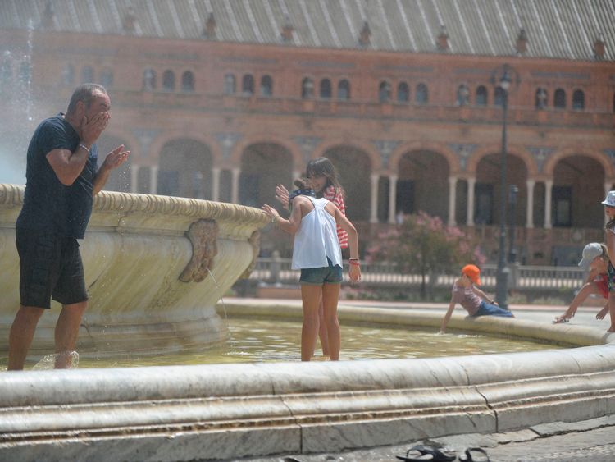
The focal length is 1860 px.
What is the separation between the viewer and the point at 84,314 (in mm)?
11470

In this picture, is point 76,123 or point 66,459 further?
point 76,123

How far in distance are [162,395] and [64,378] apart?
42 cm

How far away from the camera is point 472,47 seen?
73942mm

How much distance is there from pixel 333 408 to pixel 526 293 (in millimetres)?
44619

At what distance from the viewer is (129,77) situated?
234ft

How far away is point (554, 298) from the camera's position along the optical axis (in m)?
51.0

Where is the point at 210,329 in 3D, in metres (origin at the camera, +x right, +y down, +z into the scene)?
(-0.70, 0.71, 13.44)

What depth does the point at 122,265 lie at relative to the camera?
11.4m

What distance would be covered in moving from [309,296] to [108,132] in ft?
202

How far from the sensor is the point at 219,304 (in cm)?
2069

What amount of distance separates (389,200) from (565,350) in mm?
63572

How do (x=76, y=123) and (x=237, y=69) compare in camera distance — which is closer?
(x=76, y=123)

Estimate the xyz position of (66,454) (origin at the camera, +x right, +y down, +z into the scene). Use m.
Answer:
(-0.82, 0.76, 6.31)

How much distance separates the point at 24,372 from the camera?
660 cm

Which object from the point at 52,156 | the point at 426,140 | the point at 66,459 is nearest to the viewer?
the point at 66,459

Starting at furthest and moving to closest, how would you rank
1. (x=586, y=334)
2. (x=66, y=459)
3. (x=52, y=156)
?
(x=586, y=334) → (x=52, y=156) → (x=66, y=459)

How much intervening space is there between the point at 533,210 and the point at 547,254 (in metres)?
6.29

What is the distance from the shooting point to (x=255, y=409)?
7.10m

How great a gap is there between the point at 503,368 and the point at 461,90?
216 feet

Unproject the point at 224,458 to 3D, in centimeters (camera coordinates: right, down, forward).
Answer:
(-31, 84, 685)

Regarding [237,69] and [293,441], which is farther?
[237,69]

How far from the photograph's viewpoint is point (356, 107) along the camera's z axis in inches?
2847
